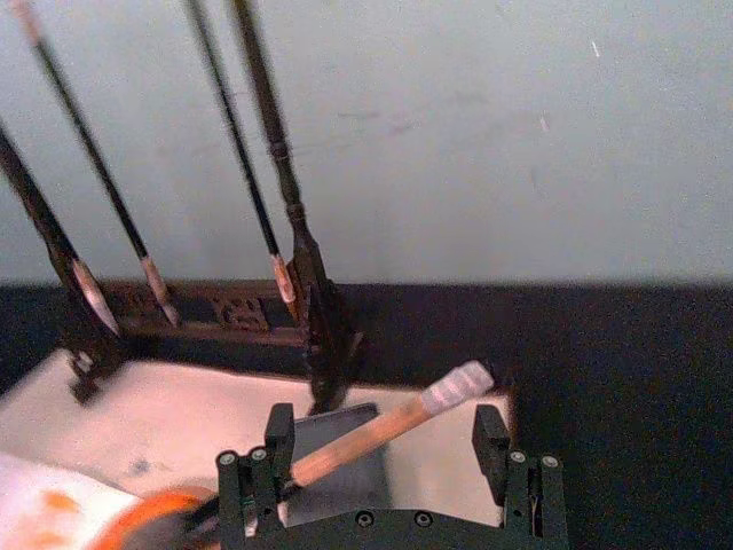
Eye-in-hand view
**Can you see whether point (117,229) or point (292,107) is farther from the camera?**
Point (117,229).

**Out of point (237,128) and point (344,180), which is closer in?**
Point (237,128).

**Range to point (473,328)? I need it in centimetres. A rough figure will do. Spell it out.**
Forty-one centimetres.

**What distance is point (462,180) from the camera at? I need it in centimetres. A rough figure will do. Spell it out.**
Forty-two centimetres.

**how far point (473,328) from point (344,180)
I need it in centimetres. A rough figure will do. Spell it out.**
Nineteen centimetres.

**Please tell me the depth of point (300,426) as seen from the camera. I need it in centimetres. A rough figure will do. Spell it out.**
Twenty-eight centimetres.

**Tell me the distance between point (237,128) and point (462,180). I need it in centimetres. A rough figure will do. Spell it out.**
Twenty-three centimetres.

